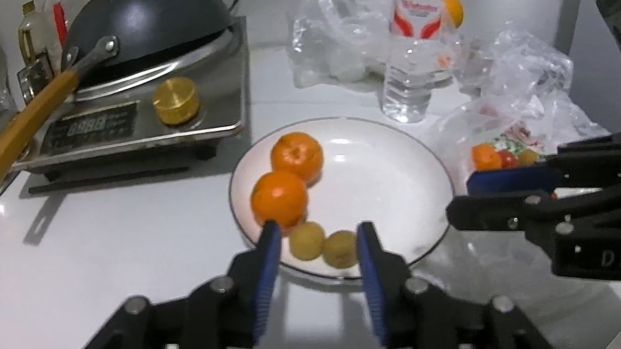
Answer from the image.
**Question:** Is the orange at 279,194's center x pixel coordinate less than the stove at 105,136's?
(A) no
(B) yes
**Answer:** (A) no

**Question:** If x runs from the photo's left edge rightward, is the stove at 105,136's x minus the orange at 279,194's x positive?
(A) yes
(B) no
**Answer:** (B) no

